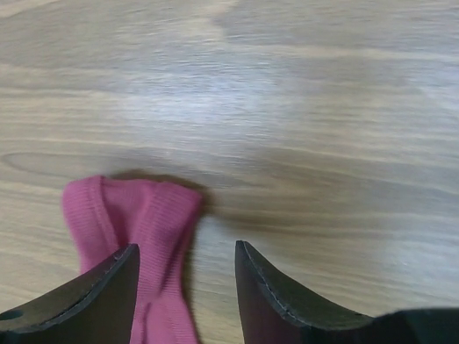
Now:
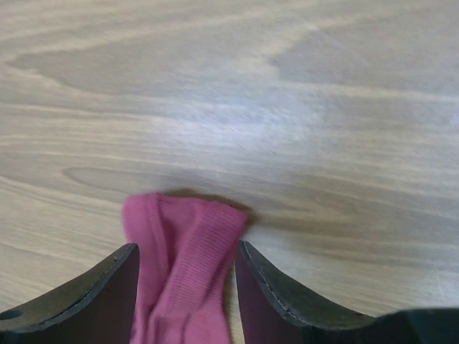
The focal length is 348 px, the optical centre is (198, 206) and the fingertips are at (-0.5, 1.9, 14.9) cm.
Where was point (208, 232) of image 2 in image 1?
[159, 216]
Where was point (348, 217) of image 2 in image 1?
[307, 190]
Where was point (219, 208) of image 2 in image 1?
[170, 189]
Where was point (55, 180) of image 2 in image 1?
out of view
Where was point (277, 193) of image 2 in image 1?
[232, 169]
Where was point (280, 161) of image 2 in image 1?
[232, 133]
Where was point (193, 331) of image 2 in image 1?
[155, 320]
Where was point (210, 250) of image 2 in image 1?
[162, 235]
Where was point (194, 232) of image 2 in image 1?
[144, 216]
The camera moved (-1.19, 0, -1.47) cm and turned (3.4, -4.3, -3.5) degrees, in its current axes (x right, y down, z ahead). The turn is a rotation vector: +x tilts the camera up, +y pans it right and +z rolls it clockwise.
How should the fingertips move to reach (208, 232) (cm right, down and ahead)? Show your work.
In image 1: (159, 216)
Lens distortion: small
With the camera's turn undone = (159, 216) rotated by (-3.4, 4.3, 3.5) degrees = (184, 235)
Shift in x = 184 − 208 = -24 px
Pixels from centre = 184 − 198 = -14 px
Depth = (focal length × move right − pixels from centre × move ahead) / shift = (348 × (-1.19) − (-14) × (-1.47)) / (-24) = (-414.12 − 20.58) / (-24) = -434.7 / (-24) = 18.1 cm
Right of the camera = (x − centre x) × depth / focal length = (208 − 198) × 18.1 / 348 = 0.5 cm
Down from the camera = (y − centre y) × depth / focal length = (232 − 206) × 18.1 / 348 = 1.4 cm
From the fingertips = (right, down, depth) − fingertips = (0.5, 1.4, 18.1) − (-0.5, 1.9, 14.9) = (1.0, -0.5, 3.2) cm
Between the fingers? no
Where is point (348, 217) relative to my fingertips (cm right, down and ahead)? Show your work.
In image 1: (307, 190)
Lens distortion: small, but the parallax is too slight for a reliable depth
Depth ≈ 16.8 cm
Right of the camera = (x − centre x) × depth / focal length = (348 − 198) × 16.8 / 348 = 7.2 cm
Down from the camera = (y − centre y) × depth / focal length = (217 − 206) × 16.8 / 348 = 0.5 cm
From the fingertips = (right, down, depth) − fingertips = (7.2, 0.5, 16.8) − (-0.5, 1.9, 14.9) = (7.7, -1.4, 1.9) cm
Between the fingers? no
